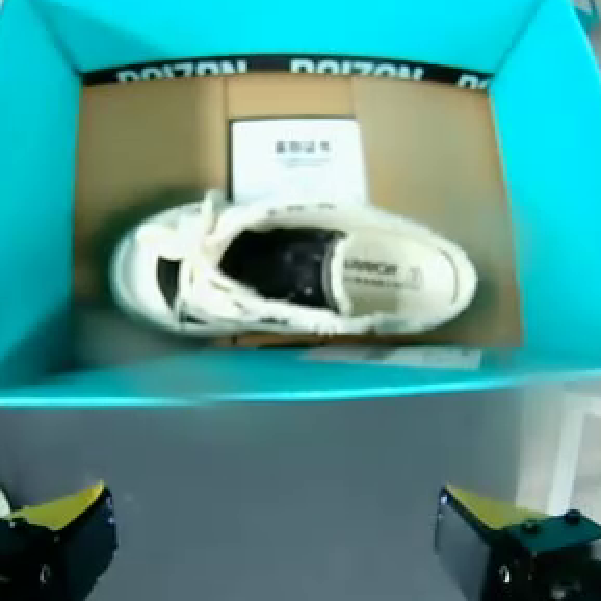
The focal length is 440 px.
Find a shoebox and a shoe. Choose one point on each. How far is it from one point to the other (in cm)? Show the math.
Shoebox: at (115, 92), depth ≈ 33.5 cm
Shoe: at (206, 269), depth ≈ 26.3 cm
Offset across the image ≈ 21.0 cm
Depth offset = 33.5 − 26.3 = 7.2 cm
Total distance = √(offset across the image² + depth offset²) = √(21.0² + 7.2²) = 22.2 cm
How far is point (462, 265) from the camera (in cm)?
29.4
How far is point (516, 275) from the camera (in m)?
0.342
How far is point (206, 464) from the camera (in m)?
0.348
